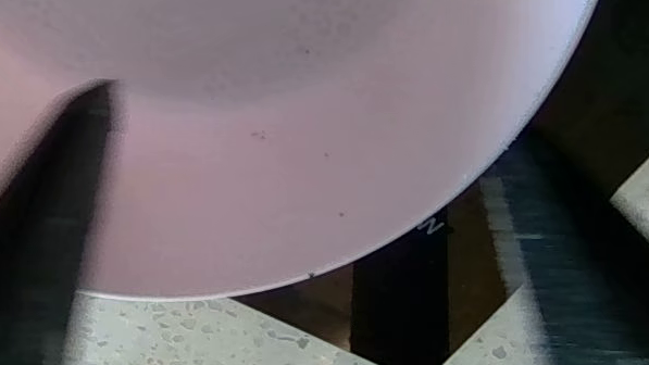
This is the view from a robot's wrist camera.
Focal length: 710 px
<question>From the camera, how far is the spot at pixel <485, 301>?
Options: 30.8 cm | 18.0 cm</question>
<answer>18.0 cm</answer>
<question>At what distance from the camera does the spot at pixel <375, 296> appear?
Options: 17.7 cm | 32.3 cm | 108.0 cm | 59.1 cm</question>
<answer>17.7 cm</answer>
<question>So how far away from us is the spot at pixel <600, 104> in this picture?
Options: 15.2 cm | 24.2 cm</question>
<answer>15.2 cm</answer>
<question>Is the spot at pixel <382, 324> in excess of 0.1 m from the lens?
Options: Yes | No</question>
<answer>Yes</answer>
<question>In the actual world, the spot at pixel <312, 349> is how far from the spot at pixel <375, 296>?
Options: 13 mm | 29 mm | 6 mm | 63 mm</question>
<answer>29 mm</answer>
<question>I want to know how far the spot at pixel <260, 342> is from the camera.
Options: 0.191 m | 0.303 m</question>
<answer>0.191 m</answer>
